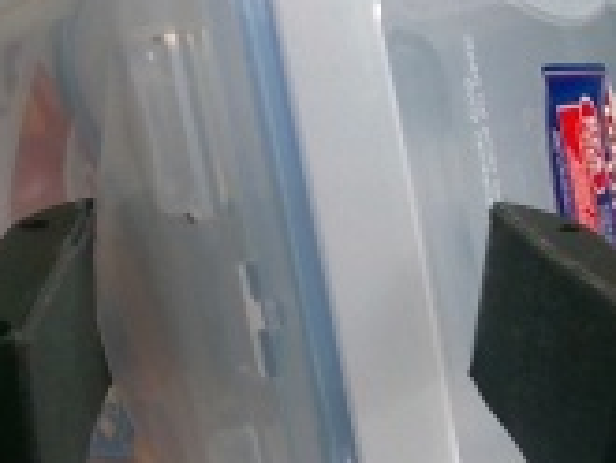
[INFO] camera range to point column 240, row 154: 3 inches
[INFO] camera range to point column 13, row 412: 3 inches
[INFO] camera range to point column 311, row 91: 3 inches
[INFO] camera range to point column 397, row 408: 4 inches
